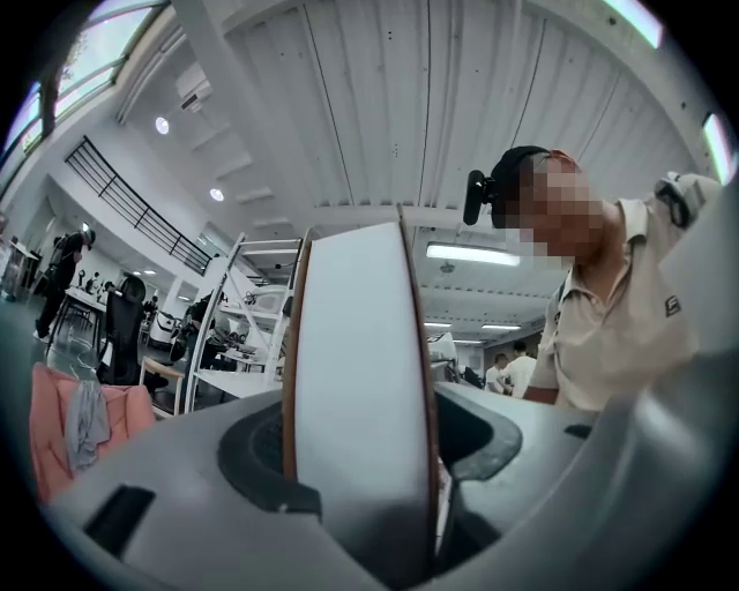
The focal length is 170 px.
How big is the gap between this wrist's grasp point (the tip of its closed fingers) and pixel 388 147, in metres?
1.717

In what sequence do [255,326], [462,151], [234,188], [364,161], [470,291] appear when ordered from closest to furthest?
[255,326] < [462,151] < [364,161] < [470,291] < [234,188]

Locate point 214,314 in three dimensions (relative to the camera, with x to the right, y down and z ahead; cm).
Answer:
(-102.1, 12.9, 90.2)

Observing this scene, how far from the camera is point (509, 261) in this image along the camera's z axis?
1.739 meters

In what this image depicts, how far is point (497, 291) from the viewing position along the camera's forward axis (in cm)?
318.2

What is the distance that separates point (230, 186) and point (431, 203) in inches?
260.65

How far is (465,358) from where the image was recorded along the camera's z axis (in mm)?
6389

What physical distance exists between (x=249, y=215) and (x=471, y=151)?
293.96 inches

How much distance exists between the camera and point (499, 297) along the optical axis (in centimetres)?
336.1

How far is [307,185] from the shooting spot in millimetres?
1644

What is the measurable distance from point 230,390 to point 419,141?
2.103 m

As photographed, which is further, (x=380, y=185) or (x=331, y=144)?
(x=380, y=185)

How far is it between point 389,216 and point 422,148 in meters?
0.777

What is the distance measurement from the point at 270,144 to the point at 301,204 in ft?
2.336

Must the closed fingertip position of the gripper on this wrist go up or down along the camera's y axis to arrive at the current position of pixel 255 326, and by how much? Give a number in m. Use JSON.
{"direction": "down", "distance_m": 0.113}

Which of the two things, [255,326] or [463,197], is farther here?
[463,197]

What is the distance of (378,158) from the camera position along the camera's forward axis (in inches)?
52.07

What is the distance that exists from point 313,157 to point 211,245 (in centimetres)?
731.5

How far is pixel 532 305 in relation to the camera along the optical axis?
345.5cm

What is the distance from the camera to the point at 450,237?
2.083 meters

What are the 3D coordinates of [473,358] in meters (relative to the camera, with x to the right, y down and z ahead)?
(4.284, 2.657, 6.380)

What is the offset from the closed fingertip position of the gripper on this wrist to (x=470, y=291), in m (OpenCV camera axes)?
(2.073, -0.123, 3.234)

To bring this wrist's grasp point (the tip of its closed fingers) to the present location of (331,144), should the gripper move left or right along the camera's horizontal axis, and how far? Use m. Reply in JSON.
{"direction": "left", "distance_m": 0.351}

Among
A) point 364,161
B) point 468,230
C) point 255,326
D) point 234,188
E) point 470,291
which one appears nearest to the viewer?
point 255,326

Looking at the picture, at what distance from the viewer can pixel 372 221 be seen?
6.174ft

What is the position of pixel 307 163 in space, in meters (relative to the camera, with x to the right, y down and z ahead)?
(-0.616, -1.284, 1.400)

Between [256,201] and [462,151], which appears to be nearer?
[462,151]
